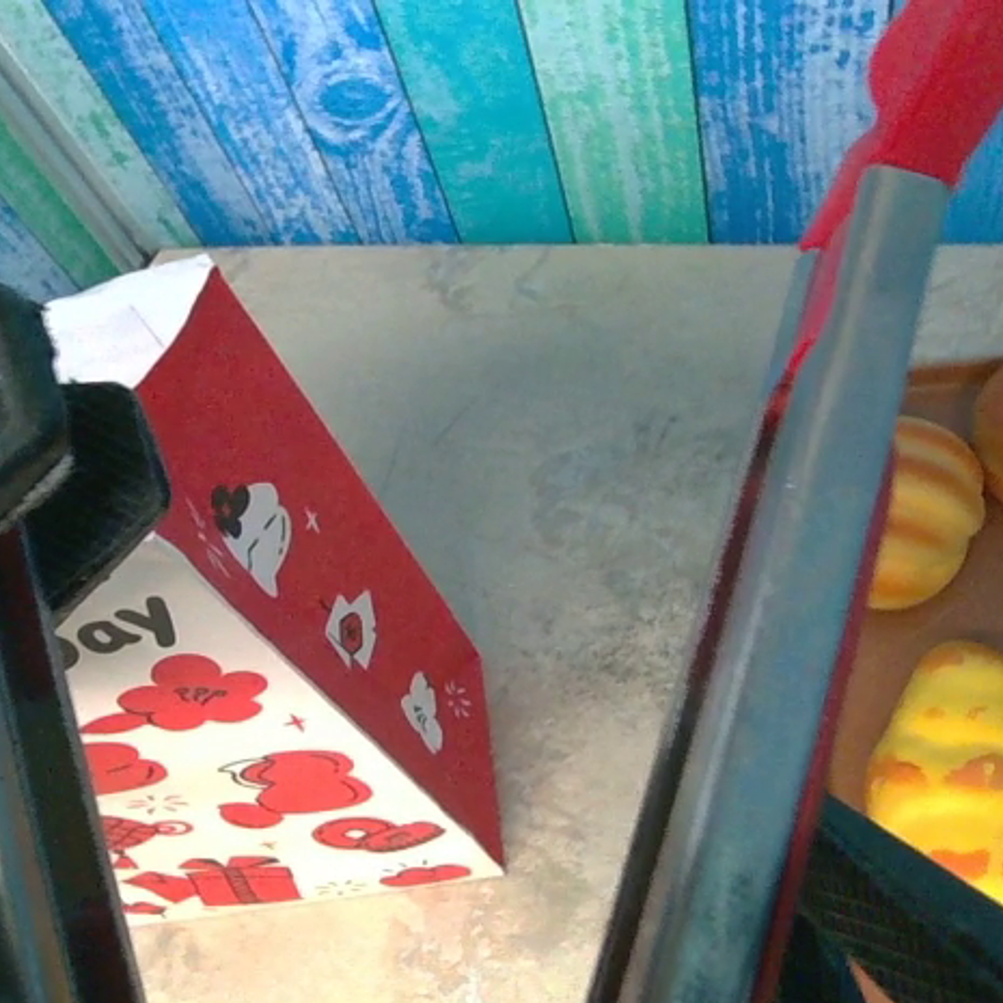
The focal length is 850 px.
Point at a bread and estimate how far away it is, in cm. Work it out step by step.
Position in the image: (932, 518)
Endpoints: (919, 603), (946, 430)
Apparent size = sqrt((946 - 919)^2 + (603 - 430)^2) = 175 px
True size ≈ 7.5 cm
Distance from the camera = focal length * true size / apparent size = 850 * 7.5 / 175 = 36.4 cm
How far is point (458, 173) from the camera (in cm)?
60.3
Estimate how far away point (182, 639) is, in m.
0.208
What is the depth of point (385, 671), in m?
0.344
